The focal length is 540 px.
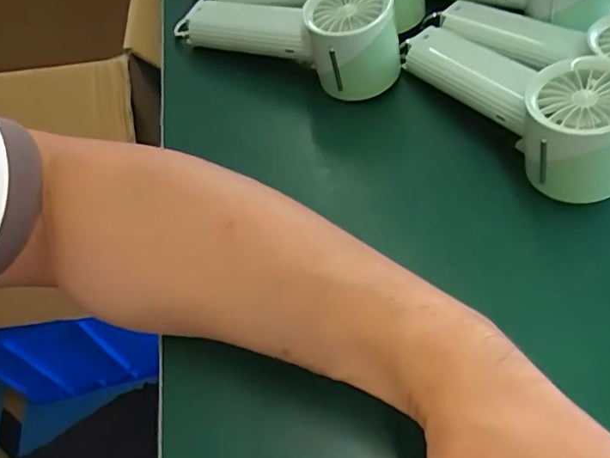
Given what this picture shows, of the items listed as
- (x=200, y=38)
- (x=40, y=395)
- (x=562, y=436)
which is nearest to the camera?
(x=562, y=436)

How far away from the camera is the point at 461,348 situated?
20.2cm

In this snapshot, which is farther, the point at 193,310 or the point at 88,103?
the point at 88,103

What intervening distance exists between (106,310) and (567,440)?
8.84 inches

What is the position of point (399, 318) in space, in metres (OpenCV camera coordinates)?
(0.038, 0.035, 0.214)

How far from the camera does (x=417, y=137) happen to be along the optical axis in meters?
0.362

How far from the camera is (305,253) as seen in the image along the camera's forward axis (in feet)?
0.781

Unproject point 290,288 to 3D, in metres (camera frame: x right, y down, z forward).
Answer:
(-0.006, 0.025, 0.230)

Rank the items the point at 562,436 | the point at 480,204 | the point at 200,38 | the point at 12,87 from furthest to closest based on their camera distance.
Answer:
the point at 12,87, the point at 200,38, the point at 480,204, the point at 562,436

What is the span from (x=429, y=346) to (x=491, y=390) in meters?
0.027

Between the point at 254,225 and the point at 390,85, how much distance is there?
0.626 ft

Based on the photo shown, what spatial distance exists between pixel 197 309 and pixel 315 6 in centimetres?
22.9

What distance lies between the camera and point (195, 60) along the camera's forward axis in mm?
461

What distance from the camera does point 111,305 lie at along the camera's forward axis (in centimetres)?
28.7

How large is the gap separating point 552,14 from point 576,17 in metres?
0.027

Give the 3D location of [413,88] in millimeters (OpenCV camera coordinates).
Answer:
(79, -103, 384)

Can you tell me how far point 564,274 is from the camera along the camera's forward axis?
0.331m

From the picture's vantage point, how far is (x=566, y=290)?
328 millimetres

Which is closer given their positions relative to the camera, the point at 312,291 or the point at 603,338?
the point at 312,291

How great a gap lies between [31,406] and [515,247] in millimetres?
1037

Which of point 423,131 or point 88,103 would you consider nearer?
point 423,131

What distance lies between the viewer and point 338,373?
0.234m

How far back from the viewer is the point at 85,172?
286mm
